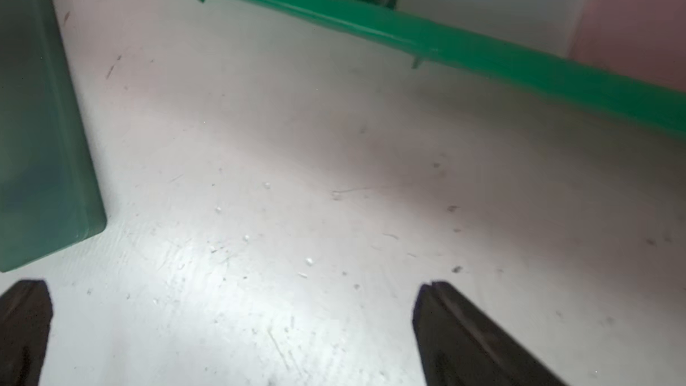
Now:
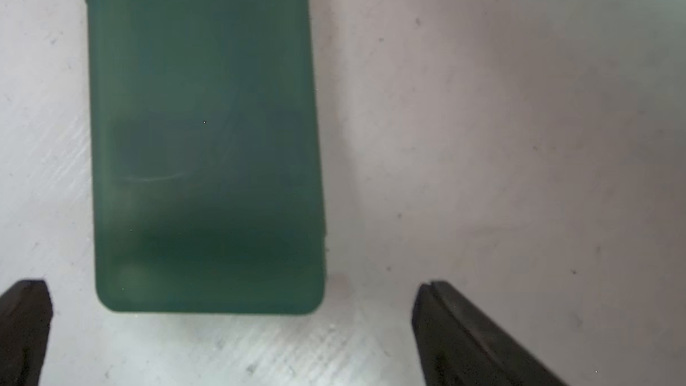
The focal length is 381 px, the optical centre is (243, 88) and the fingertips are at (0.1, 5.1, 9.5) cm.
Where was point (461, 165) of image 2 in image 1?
[157, 151]
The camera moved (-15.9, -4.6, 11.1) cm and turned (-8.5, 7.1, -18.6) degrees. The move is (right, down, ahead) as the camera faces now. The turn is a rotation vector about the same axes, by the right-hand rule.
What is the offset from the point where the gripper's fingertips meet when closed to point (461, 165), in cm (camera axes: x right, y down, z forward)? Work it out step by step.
Same point in image 1: (157, 151)
Lens distortion: small
Corrected for the turn = (157, 151) rotated by (8.5, -7.1, 18.6) degrees = (100, 57)
Shift in x = 100 - 461 = -361 px
Pixels from centre = 100 - 243 = -143 px
Depth = (focal length * move right - pixels from centre * move ahead) / shift = (381 * (-15.9) - (-143) * 11.1) / (-361) = (-6057.9 - (-1587.3)) / (-361) = -4470.6 / (-361) = 12.4 cm
Right of the camera = (x - centre x) * depth / focal length = (461 - 243) * 12.4 / 381 = 7.1 cm
Down from the camera = (y - centre y) * depth / focal length = (165 - 88) * 12.4 / 381 = 2.5 cm
From the fingertips = (right, down, depth) - fingertips = (7.1, 2.5, 12.4) - (0.1, 5.1, 9.5) = (7.0, -2.6, 2.9) cm
Between the fingers? no
